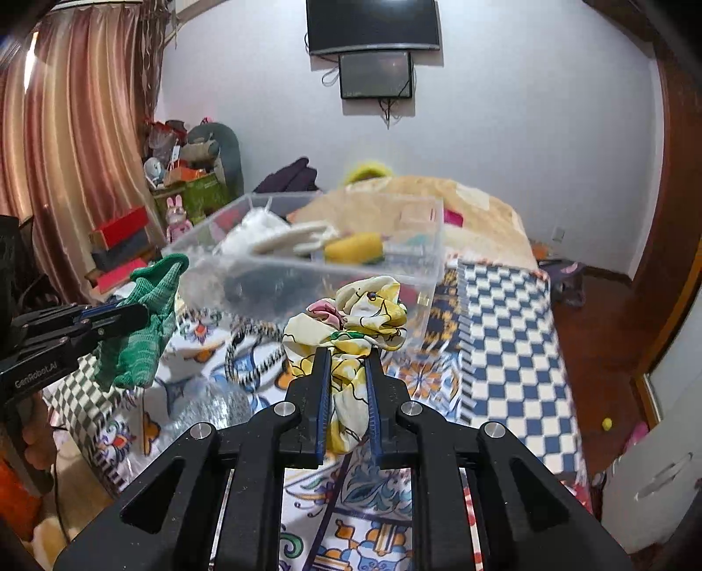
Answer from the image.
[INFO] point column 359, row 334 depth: 12.4 centimeters.
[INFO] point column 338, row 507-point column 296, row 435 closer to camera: Point column 296, row 435.
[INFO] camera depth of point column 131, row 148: 122.2 centimeters.
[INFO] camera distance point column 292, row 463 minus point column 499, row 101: -96.5 centimeters.
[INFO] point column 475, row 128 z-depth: 116.9 centimeters.
